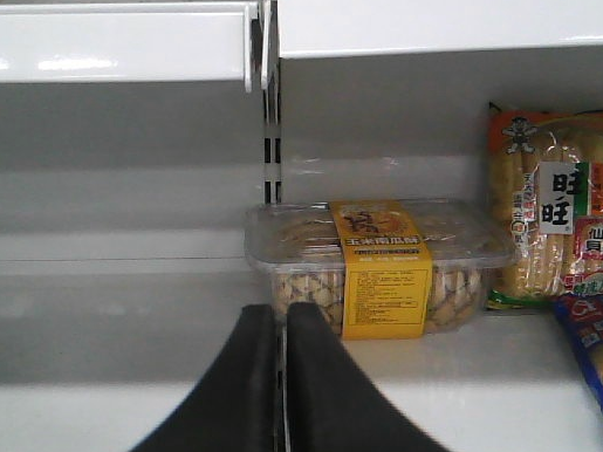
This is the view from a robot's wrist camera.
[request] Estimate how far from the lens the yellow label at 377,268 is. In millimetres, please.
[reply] 492 millimetres.
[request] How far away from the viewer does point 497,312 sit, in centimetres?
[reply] 58.4 centimetres.
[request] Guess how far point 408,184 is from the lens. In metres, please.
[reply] 0.636 metres.
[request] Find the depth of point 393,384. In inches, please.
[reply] 19.0 inches.
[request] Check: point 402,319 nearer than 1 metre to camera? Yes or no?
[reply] Yes.
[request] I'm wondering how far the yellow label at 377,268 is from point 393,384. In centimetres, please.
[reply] 9.4 centimetres.
